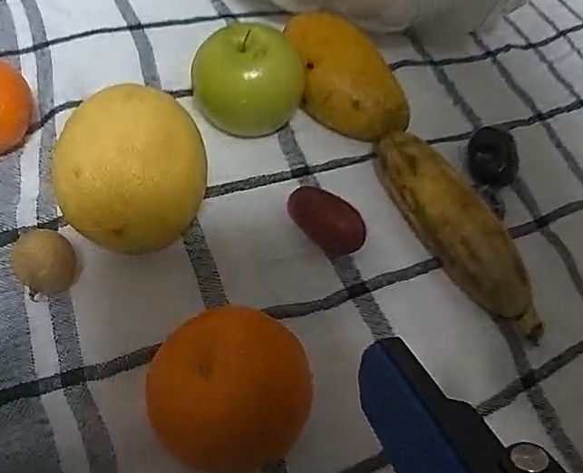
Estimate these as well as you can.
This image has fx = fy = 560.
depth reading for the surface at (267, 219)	22.1 centimetres
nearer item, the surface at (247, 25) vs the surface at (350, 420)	the surface at (350, 420)
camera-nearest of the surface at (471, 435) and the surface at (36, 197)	the surface at (471, 435)
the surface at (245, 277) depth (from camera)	20.3 centimetres
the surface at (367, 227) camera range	22.8 centimetres
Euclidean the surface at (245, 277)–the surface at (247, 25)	10.7 centimetres
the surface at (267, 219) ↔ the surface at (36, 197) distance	9.3 centimetres
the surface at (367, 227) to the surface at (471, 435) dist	14.9 centimetres
